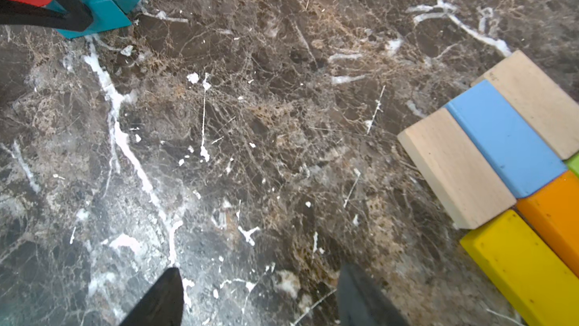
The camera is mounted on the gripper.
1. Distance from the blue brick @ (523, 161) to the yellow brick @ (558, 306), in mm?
Around 66 millimetres, point to point.
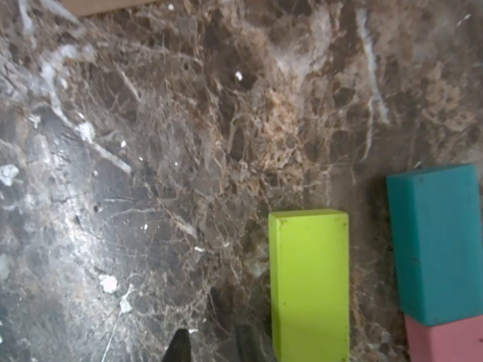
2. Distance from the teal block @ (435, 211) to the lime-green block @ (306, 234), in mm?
Around 53 millimetres, point to point.
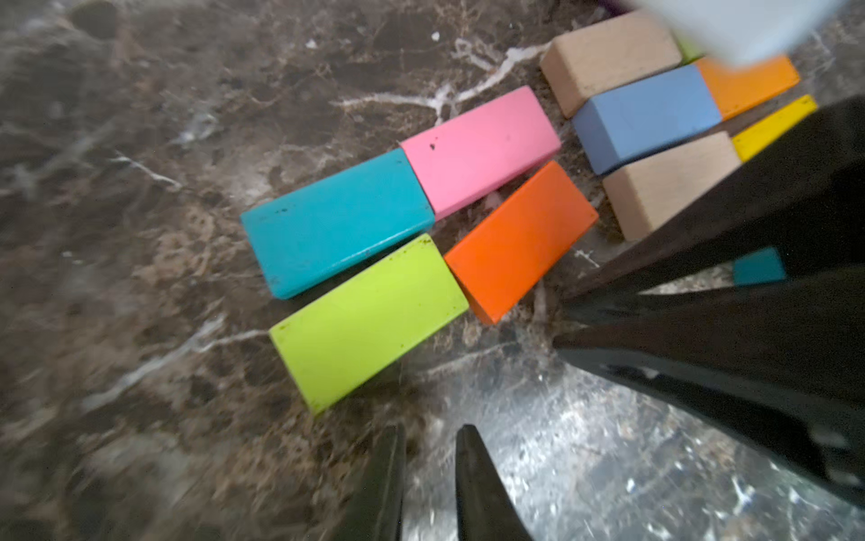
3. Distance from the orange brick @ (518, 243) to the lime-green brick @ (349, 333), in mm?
Around 69 millimetres, point to point.
